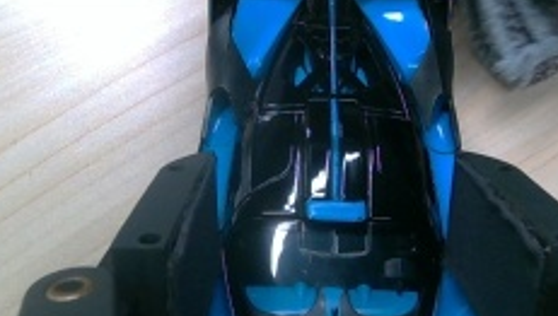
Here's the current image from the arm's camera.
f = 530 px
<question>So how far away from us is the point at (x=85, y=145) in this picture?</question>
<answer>Approximately 0.155 metres</answer>
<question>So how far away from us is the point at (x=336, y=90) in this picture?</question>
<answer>Approximately 0.104 metres</answer>
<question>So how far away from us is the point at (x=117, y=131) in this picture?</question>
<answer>Approximately 0.158 metres</answer>
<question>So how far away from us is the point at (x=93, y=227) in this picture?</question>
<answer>Approximately 0.139 metres</answer>
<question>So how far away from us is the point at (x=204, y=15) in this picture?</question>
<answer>Approximately 0.189 metres</answer>
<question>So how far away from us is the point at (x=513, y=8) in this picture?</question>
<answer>Approximately 0.152 metres</answer>
